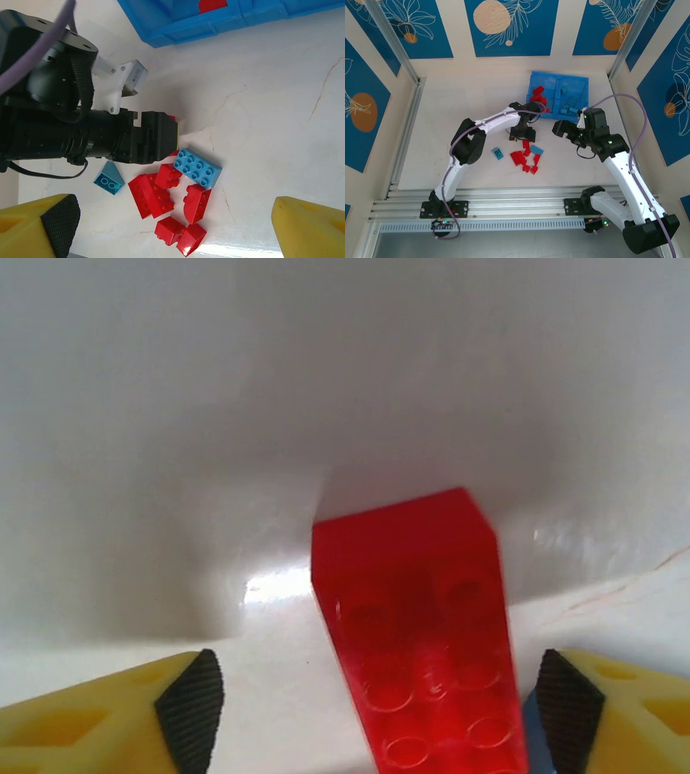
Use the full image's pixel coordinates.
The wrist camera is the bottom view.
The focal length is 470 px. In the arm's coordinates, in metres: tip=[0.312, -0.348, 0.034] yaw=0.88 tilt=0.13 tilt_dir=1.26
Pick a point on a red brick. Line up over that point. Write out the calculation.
Red brick: pixel (420, 621)
Where the gripper would land: (379, 672)
Error right in the image ~ 0.007 m
Error up in the image ~ 0.018 m
Image right, in the arm's axes = (cos(yaw), sin(yaw)) = (cos(0.88), sin(0.88)) = (0.637, 0.771)
Image up, in the arm's axes = (-sin(yaw), cos(yaw)) = (-0.771, 0.637)
Move = error right * image right + error up * image up = 0.007 * (0.637, 0.771) + 0.018 * (-0.771, 0.637) = (-0.009, 0.017) m
Goal = tip + move = (0.312, -0.348) + (-0.009, 0.017) = (0.303, -0.331) m
Length of the move = sqrt((-0.009)**2 + 0.017**2) = 0.019 m
Already lined up (within 0.02 m)? 0.019 < 0.02, so yes
